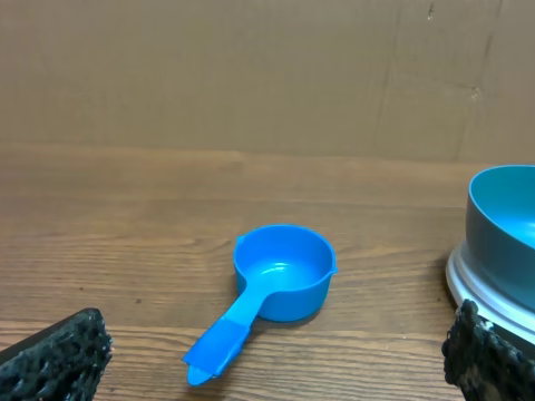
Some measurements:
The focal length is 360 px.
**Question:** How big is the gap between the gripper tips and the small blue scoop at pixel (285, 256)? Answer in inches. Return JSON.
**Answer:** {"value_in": 10.1}

